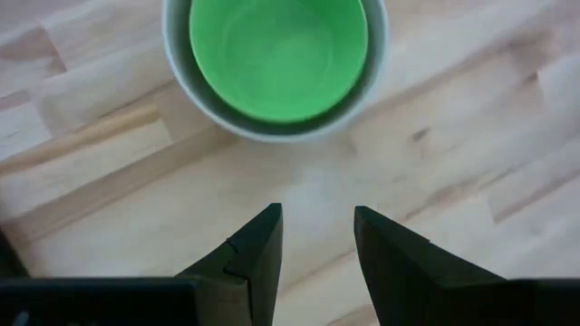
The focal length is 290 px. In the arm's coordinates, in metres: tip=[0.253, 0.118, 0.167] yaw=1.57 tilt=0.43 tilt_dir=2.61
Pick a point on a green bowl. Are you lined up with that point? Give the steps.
Green bowl: pixel (278, 55)
Where the gripper would land: (262, 189)
Offset right in the image ~ 0.009 m
Offset up in the image ~ 0.114 m
Image right, in the arm's axes = (cos(yaw), sin(yaw)) = (cos(1.57), sin(1.57)) = (0.001, 1.000)
Image up, in the arm's axes = (-sin(yaw), cos(yaw)) = (-1.000, 0.001)
Move = offset right * image right + offset up * image up = 0.009 * (0.001, 1.000) + 0.114 * (-1.000, 0.001) = (-0.114, 0.009) m
Goal = tip + move = (0.253, 0.118) + (-0.114, 0.009) = (0.139, 0.127) m
Length of the move = sqrt((-0.114)**2 + 0.009**2) = 0.114 m
Lined up (within 0.02 m)? 0.114 >= 0.02, so no
